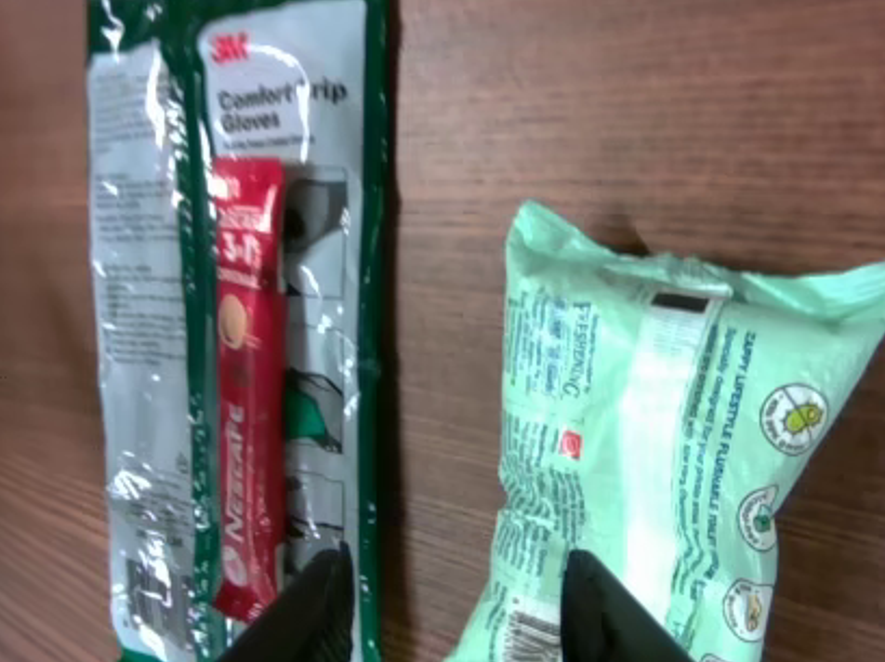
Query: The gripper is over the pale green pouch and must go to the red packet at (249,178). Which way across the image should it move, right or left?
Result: left
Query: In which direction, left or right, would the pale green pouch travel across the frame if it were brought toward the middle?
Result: left
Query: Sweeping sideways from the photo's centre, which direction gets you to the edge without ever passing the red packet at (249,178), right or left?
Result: right
